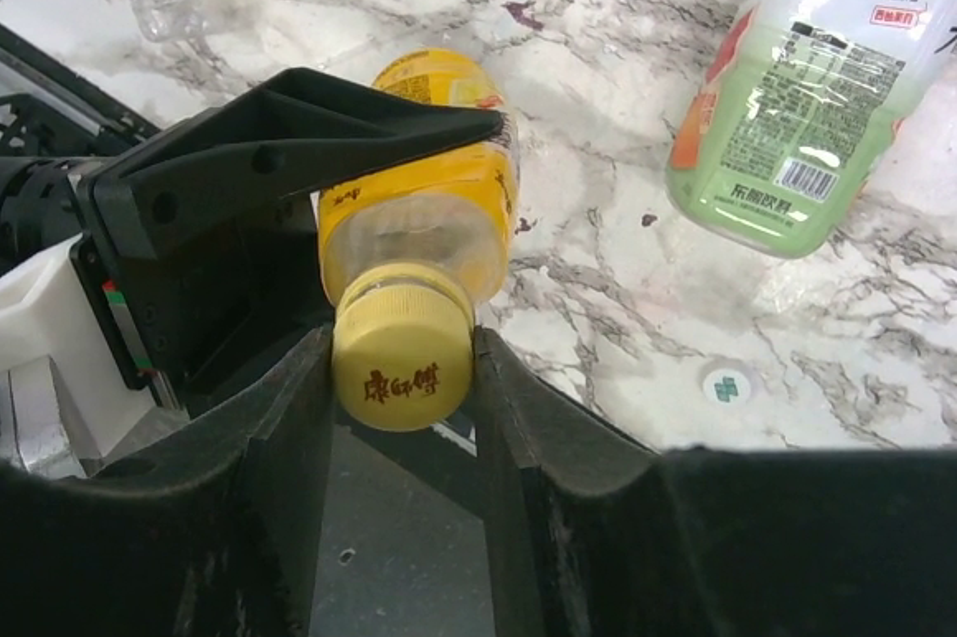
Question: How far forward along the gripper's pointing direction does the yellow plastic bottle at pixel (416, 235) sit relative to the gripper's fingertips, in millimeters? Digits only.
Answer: 31

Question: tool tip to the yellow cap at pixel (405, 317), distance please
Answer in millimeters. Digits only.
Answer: 22

